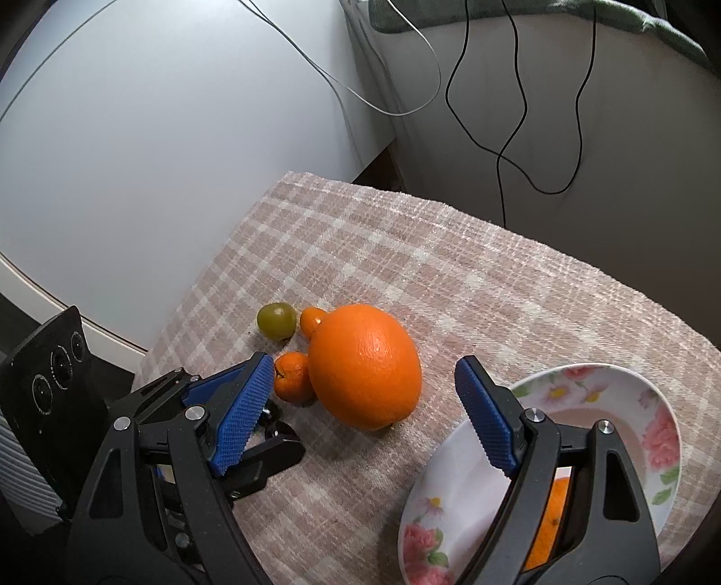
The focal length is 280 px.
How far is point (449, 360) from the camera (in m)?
0.176
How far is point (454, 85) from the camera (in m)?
0.339
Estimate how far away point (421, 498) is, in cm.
11.1
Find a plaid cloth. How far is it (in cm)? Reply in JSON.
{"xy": [467, 285], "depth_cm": 19.8}
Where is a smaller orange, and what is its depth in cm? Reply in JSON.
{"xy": [291, 384], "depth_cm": 18.0}
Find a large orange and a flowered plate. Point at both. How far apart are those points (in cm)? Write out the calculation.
Large orange: pixel (364, 364), depth ≈ 13.1 cm
Flowered plate: pixel (456, 494), depth ≈ 11.4 cm
Offset across the image ≈ 9.3 cm
Depth offset = 13.1 - 11.4 = 1.7 cm
Distance = √(offset across the image² + depth offset²) = √(9.3² + 1.7²) = 9.5 cm
